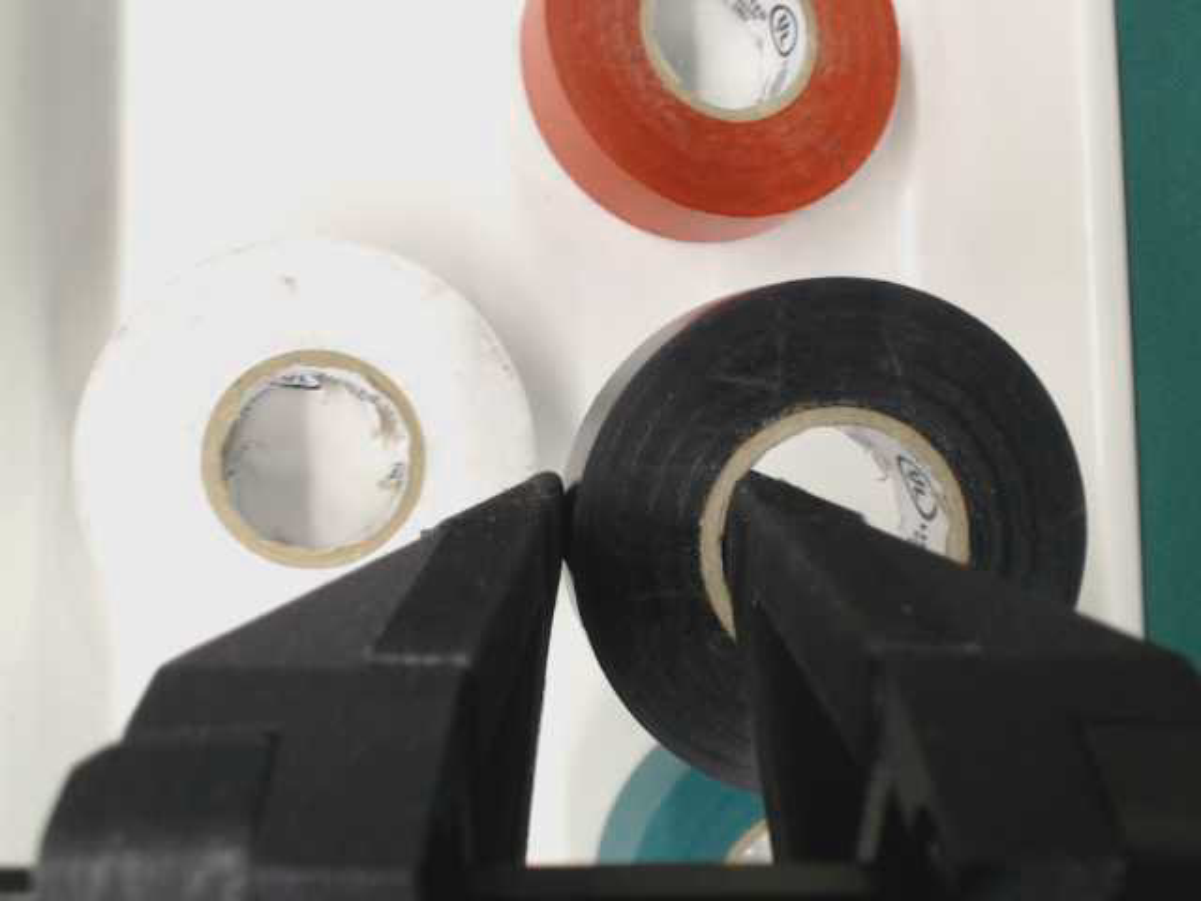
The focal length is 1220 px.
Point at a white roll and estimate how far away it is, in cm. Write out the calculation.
Pixel: (297, 374)
Edge pixels: (87, 533), (472, 307)
Apparent size = √((472 − 87)² + (533 − 307)²) = 446 px
Real size ≈ 7.4 cm
Depth = focal length × real size / apparent size = 1220 × 7.4 / 446 = 20.2 cm
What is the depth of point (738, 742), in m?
0.16
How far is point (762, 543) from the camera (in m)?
0.12
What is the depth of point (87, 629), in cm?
21.7
